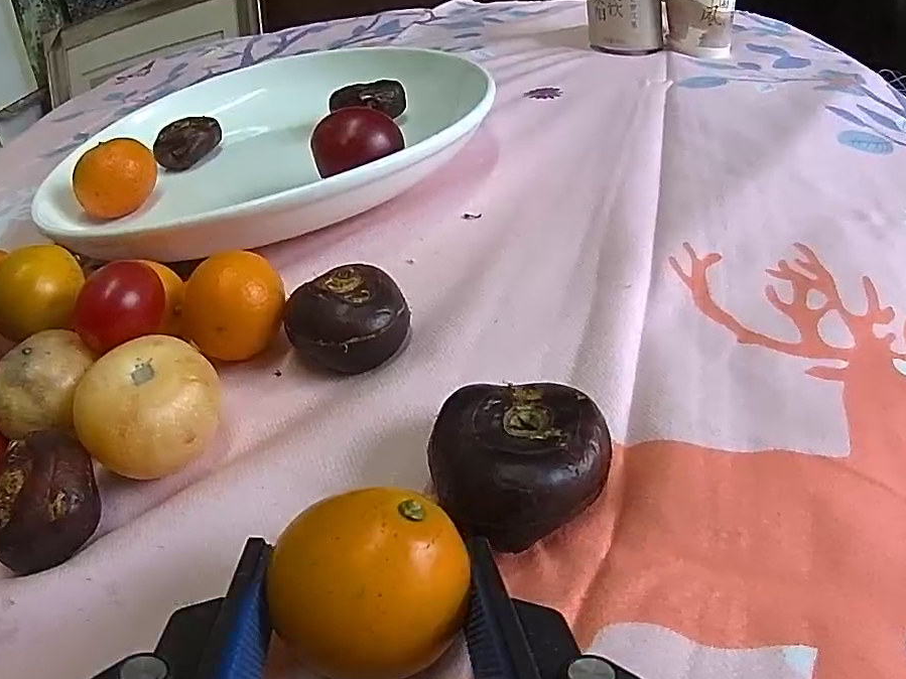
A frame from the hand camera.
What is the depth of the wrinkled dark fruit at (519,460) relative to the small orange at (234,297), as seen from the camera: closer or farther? closer
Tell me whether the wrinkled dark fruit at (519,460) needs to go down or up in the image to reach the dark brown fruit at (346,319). up
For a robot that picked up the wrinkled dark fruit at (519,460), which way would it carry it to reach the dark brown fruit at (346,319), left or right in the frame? left
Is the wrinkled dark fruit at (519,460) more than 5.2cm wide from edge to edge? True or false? false
